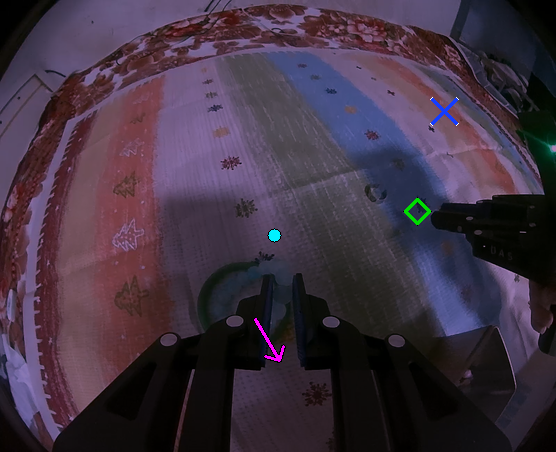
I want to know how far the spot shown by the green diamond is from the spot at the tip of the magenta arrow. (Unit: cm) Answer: About 20.6 cm.
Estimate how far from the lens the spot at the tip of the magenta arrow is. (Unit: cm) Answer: About 14.1 cm.
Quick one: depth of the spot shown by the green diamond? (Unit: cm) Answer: About 20.5 cm.
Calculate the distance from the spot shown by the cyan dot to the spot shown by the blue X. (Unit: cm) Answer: About 48.7 cm.
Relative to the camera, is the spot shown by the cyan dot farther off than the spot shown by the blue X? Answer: No.
